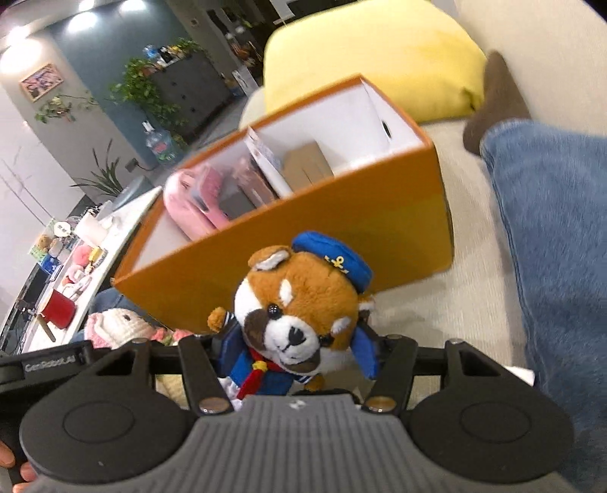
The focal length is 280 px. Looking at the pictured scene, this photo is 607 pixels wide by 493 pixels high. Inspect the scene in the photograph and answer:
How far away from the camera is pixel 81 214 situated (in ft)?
6.229

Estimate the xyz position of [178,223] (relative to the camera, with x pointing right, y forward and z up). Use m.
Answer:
(-0.156, 0.344, 0.043)

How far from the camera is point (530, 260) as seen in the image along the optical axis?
0.140 metres

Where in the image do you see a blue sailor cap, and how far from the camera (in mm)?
(336, 258), 130 mm

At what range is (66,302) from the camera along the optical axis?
58.7cm

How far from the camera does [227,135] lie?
239.6 centimetres

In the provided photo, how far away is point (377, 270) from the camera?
219mm

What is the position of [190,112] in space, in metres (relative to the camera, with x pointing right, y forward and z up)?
(-1.262, 2.817, 1.663)

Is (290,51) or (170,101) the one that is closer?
(290,51)

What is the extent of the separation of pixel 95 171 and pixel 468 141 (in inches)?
108.63

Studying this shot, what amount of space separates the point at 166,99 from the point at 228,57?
1.951 m

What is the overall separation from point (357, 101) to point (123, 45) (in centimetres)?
356.3

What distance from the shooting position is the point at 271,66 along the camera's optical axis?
48.7 cm

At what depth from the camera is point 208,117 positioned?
3096 mm

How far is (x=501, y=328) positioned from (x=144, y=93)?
328.3 centimetres

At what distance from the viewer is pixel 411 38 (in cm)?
34.0

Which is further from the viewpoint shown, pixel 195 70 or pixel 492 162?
pixel 195 70

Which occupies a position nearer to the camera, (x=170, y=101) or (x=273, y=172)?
(x=273, y=172)
